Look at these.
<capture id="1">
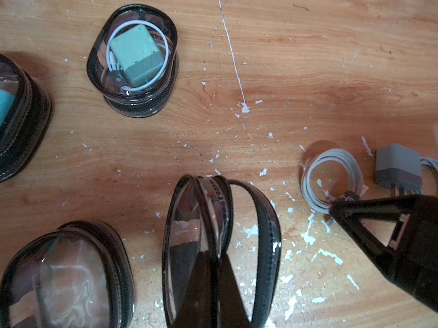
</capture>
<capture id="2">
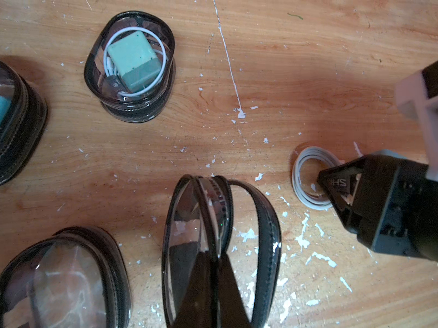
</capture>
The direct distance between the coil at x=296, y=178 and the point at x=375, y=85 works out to 8.4 inches.
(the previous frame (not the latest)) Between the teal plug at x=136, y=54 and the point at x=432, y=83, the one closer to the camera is the teal plug at x=136, y=54.
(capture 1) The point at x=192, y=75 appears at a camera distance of 8.7 inches.
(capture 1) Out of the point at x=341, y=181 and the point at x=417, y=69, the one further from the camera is the point at x=417, y=69.
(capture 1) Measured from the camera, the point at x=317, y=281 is 8.0 inches away.
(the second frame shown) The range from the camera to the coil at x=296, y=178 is 8.9 inches.
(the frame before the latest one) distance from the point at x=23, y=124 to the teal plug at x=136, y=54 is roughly 4.5 inches
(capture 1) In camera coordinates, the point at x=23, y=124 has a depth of 6.1 inches.
